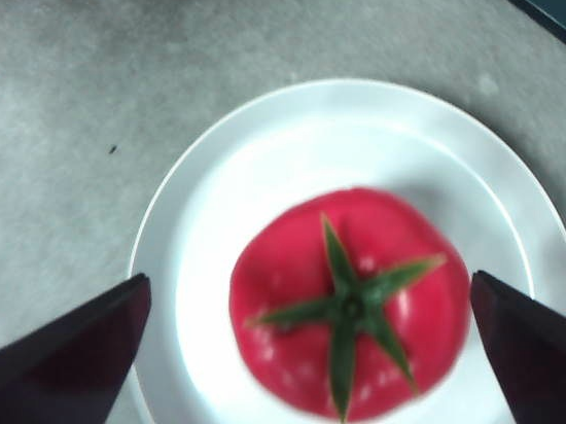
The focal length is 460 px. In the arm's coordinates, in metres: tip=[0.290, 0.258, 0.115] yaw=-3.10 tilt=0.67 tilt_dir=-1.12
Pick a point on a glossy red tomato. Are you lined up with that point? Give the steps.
Glossy red tomato: at (348, 301)
Going straight down, the gripper lands at: (331, 287)
Gap right in the image ≈ 0.005 m
Gap up in the image ≈ -0.003 m
Image right, in the arm's axes = (cos(yaw), sin(yaw)) = (cos(-3.10), sin(-3.10)) = (-0.999, -0.042)
Image up, in the arm's axes = (-sin(yaw), cos(yaw)) = (0.042, -0.999)
Move = gap right × image right + gap up × image up = 0.005 × (-0.999, -0.042) + (-0.003) × (0.042, -0.999) = (-0.005, 0.003) m
Goal = tip + move = (0.290, 0.258) + (-0.005, 0.003) = (0.285, 0.261) m
Length of the move = √((-0.005)² + 0.003²) = 0.006 m
Lined up (within 0.02 m)? 0.006 < 0.02, so yes
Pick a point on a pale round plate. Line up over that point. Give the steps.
Pale round plate: at (282, 155)
Going straight down, the gripper lands at: (331, 287)
Gap right in the image ≈ -0.038 m
Gap up in the image ≈ 0.060 m
Image right, in the arm's axes = (cos(yaw), sin(yaw)) = (cos(-3.10), sin(-3.10)) = (-0.999, -0.042)
Image up, in the arm's axes = (-sin(yaw), cos(yaw)) = (0.042, -0.999)
Move = gap right × image right + gap up × image up = -0.038 × (-0.999, -0.042) + 0.060 × (0.042, -0.999) = (0.040, -0.058) m
Goal = tip + move = (0.290, 0.258) + (0.040, -0.058) = (0.330, 0.200) m
Length of the move = √(0.040² + (-0.058)²) = 0.070 m
Lined up already (within 0.02 m)? 0.070 ≥ 0.02, so no
